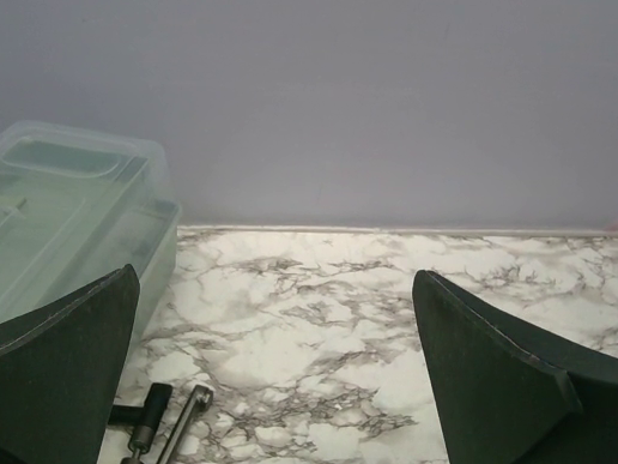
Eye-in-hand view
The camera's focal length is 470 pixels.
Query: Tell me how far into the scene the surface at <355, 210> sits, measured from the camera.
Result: 30.8 inches
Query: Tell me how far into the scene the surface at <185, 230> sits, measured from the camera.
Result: 29.4 inches
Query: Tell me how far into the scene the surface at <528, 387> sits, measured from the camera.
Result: 3.1 inches
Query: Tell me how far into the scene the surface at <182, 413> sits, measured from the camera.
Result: 19.7 inches
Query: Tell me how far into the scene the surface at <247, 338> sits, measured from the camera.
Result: 23.9 inches
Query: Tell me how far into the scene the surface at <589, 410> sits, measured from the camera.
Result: 2.5 inches
